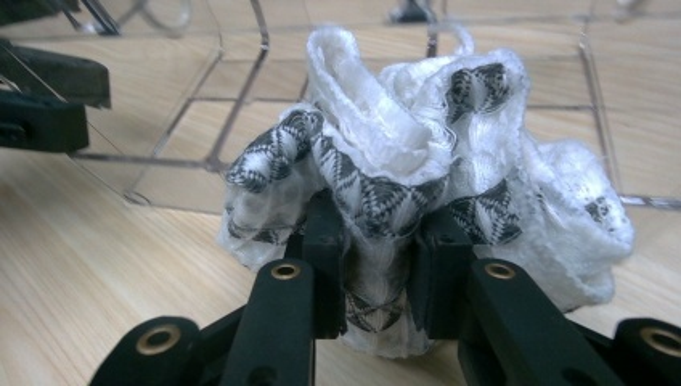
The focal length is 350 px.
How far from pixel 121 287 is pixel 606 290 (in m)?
0.18

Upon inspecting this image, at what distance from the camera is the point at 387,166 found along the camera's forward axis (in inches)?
3.10

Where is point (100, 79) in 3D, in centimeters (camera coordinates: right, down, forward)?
(-12.7, -6.0, 18.4)

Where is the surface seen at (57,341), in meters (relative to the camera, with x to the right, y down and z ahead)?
(-0.121, 0.064, 0.148)

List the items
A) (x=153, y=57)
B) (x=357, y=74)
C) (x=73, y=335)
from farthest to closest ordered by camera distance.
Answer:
(x=153, y=57) → (x=73, y=335) → (x=357, y=74)

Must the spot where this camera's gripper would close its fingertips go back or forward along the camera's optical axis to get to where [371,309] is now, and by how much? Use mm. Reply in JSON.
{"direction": "back", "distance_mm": 23}

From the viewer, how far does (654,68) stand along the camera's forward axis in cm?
18.2

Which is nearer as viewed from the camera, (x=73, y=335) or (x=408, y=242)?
(x=408, y=242)

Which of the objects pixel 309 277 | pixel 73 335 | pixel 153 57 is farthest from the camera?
pixel 153 57

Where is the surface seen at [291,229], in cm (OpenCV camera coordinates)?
(-1.4, 1.1, 10.1)

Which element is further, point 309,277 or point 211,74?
point 211,74

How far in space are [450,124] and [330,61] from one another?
0.121 ft

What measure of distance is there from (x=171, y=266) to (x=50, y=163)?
0.13m

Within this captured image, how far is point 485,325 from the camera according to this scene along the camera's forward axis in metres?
0.06

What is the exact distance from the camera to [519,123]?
0.09m

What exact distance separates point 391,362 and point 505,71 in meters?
0.10

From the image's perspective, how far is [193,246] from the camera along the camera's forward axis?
16.5 cm

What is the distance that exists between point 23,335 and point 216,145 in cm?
12.3

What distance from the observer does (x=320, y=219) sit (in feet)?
0.27

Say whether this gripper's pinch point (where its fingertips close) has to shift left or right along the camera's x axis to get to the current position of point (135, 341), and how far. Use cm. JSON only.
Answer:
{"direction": "left", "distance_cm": 4.2}

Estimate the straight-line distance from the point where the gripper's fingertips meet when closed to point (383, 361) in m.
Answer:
0.05

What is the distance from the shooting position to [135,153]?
0.21 meters

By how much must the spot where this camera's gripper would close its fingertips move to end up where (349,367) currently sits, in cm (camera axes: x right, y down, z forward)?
(-0.6, 5.5, 1.1)

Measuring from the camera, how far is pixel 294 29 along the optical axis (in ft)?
0.87

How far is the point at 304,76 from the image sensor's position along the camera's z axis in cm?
22.9

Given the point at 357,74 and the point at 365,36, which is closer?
the point at 357,74

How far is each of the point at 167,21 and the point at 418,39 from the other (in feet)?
0.74
